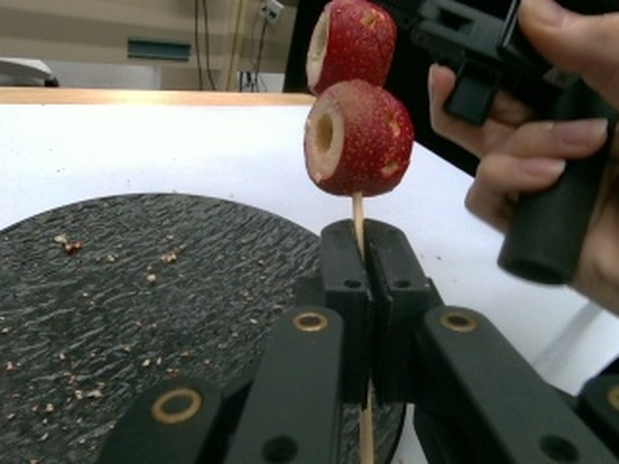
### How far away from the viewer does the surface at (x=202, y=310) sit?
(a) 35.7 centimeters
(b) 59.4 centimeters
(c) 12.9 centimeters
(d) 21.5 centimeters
(d) 21.5 centimeters

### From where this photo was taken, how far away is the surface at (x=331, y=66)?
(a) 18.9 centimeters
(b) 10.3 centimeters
(b) 10.3 centimeters

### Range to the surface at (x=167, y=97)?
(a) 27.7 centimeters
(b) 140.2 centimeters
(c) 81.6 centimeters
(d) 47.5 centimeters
(d) 47.5 centimeters

